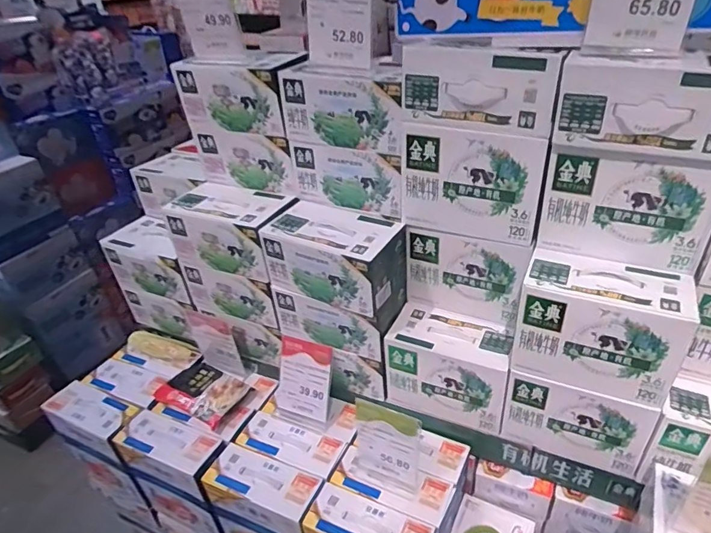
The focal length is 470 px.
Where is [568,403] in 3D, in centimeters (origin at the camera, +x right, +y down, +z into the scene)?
(44.9, 29.0, 93.9)

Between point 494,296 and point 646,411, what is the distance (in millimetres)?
386

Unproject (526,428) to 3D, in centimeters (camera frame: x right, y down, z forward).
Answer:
(39.9, 37.9, 104.7)

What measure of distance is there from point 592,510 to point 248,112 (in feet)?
4.31

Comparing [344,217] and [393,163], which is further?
[344,217]

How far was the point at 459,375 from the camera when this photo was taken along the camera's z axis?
104.8cm

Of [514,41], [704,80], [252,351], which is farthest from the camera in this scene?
[252,351]

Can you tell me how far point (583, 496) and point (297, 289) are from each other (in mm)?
869

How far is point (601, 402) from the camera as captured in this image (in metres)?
0.90

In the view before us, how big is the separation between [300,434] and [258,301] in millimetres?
378

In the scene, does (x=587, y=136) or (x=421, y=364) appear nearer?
(x=587, y=136)

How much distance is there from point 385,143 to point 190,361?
1.06 metres

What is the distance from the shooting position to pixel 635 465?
3.128ft

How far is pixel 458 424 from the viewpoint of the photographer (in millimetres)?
1150

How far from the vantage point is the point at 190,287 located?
1471mm

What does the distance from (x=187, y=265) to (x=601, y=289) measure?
3.628ft

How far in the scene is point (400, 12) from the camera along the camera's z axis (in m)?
0.99

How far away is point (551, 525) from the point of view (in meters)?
1.16

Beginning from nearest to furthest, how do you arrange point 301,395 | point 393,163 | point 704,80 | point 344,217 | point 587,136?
point 704,80 < point 587,136 < point 393,163 < point 344,217 < point 301,395

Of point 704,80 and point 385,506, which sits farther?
point 385,506

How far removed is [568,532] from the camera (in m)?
1.15

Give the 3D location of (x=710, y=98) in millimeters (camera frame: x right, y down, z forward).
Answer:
(532, -252, 656)

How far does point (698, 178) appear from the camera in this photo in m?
0.73
